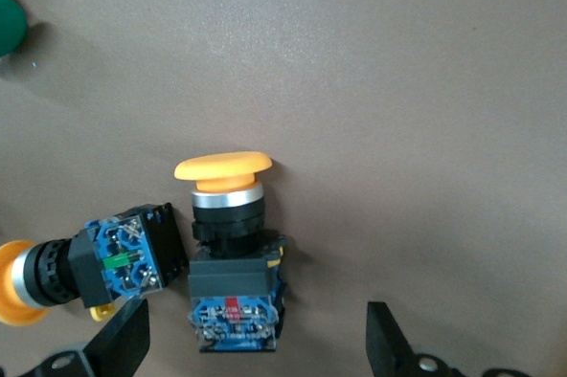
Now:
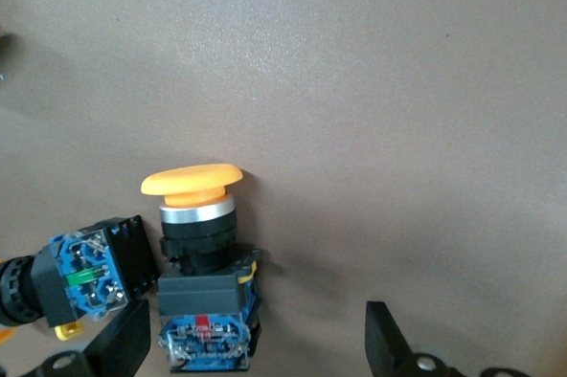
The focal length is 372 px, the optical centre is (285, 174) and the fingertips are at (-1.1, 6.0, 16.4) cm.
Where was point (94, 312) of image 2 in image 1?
[128, 295]
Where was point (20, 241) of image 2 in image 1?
[53, 225]
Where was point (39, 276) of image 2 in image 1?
[76, 258]
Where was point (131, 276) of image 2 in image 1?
[164, 260]
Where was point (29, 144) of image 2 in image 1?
[60, 131]
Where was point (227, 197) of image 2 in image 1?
[256, 184]
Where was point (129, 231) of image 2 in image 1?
[161, 217]
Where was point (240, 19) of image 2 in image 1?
[270, 10]
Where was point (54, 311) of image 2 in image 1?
[89, 293]
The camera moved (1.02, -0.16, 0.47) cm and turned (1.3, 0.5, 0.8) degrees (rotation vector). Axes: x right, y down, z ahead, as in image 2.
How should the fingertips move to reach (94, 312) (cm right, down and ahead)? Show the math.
Same point in image 1: (128, 295)
Lens distortion: small
Corrected for the turn = (128, 295) rotated by (-1.3, -0.5, -0.8) degrees = (125, 307)
Shift in x = 125 - 94 = 31 px
Pixels from centre = 125 - 285 = -160 px
Depth = (focal length · move right - pixels from centre · move ahead) / shift = (372 · 1.02 - (-160) · 0.47) / 31 = (379.44 - (-75.2)) / 31 = 454.64 / 31 = 14.7 cm
Right of the camera = (x - centre x) · depth / focal length = (94 - 285) · 14.7 / 372 = -7.5 cm
Down from the camera = (y - centre y) · depth / focal length = (312 - 174) · 14.7 / 372 = 5.5 cm
From the fingertips = (right, down, depth) - fingertips = (-7.5, 5.5, 14.7) - (-1.1, 6.0, 16.4) = (-6.4, -0.5, -1.7) cm
Between the fingers? no
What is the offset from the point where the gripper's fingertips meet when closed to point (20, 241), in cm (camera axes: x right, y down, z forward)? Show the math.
Same point in image 1: (53, 225)
Lens distortion: small
Corrected for the turn = (53, 225) rotated by (-1.3, -0.5, -0.8) degrees = (48, 237)
Shift in x = 48 - 20 = 28 px
Pixels from centre = 48 - 285 = -237 px
Depth = (focal length · move right - pixels from centre · move ahead) / shift = (372 · 1.02 - (-237) · 0.47) / 28 = (379.44 - (-111.39)) / 28 = 490.83 / 28 = 17.5 cm
Right of the camera ≈ -12.7 cm
Down from the camera ≈ 3.2 cm
From the fingertips = (right, down, depth) - fingertips = (-12.7, 3.2, 17.5) - (-1.1, 6.0, 16.4) = (-11.6, -2.8, 1.1) cm
Between the fingers? no
